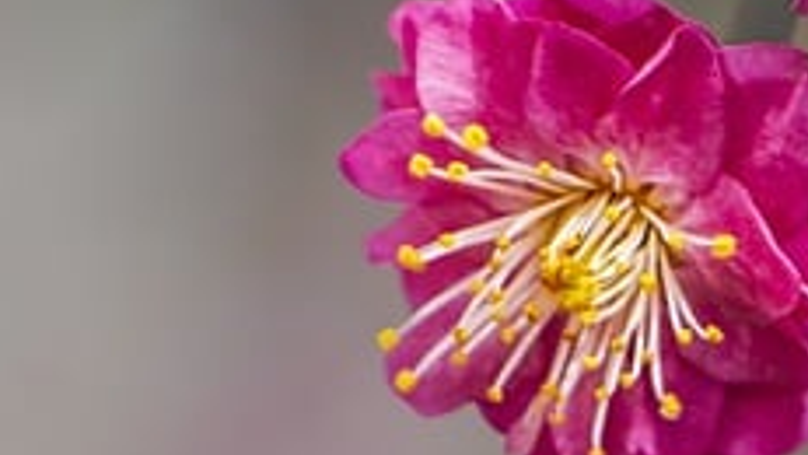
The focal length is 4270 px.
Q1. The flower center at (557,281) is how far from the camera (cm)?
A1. 20.0 cm

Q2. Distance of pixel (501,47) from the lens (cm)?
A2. 19.9 cm

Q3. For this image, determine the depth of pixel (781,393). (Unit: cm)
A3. 20.0 cm

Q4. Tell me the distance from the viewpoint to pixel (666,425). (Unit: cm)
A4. 19.9 cm

